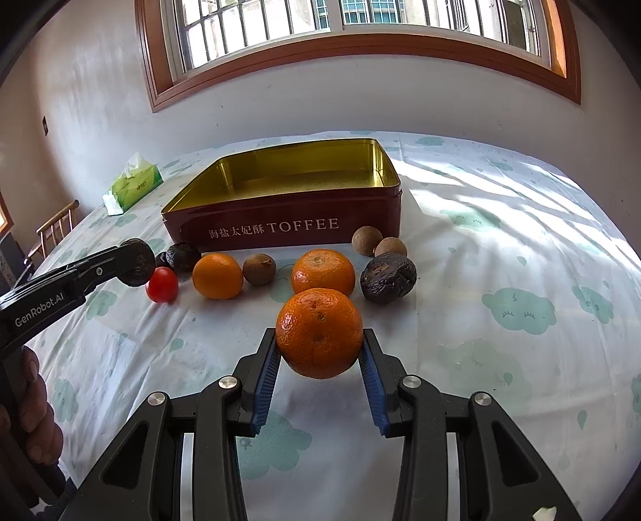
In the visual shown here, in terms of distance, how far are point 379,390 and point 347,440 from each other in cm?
5.1

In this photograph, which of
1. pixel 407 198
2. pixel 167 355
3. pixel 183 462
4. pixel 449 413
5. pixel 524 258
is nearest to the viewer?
pixel 449 413

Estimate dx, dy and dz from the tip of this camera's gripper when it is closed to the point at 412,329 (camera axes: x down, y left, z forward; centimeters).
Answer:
(-0.1, -5.7, 1.3)

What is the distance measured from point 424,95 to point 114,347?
78.1cm

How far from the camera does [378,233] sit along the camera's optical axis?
190 mm

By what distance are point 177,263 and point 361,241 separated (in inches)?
6.30

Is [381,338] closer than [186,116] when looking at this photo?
Yes

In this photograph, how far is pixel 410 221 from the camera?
22.7cm

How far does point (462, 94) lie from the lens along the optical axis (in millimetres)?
442

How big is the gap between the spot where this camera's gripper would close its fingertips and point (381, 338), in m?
0.039

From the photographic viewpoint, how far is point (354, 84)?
52.3 centimetres

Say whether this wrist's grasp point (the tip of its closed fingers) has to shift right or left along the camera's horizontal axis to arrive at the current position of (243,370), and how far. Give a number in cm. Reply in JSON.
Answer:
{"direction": "left", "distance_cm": 3.0}

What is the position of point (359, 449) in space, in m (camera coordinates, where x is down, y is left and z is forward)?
(0.086, -0.019, 0.097)

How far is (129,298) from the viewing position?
19.7 centimetres

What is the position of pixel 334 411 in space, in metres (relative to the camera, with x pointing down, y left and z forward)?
(0.072, -0.008, 0.113)

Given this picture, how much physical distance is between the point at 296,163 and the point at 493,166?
0.353 metres

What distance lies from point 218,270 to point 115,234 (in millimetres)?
339

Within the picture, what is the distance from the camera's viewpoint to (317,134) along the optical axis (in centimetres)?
52.4

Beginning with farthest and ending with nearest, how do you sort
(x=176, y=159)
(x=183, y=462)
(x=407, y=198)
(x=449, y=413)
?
(x=176, y=159) → (x=407, y=198) → (x=183, y=462) → (x=449, y=413)

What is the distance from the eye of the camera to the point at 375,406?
0.075 metres

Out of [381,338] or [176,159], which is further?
[176,159]

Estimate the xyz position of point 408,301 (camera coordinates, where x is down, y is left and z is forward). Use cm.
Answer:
(1.9, -6.1, 15.8)

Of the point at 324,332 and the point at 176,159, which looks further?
the point at 176,159

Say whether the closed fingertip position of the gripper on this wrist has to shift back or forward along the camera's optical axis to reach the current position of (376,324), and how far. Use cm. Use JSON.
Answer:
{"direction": "forward", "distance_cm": 2.0}

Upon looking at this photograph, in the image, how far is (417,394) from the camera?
6.9cm

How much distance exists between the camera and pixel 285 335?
0.102 meters

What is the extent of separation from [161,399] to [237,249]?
0.588 ft
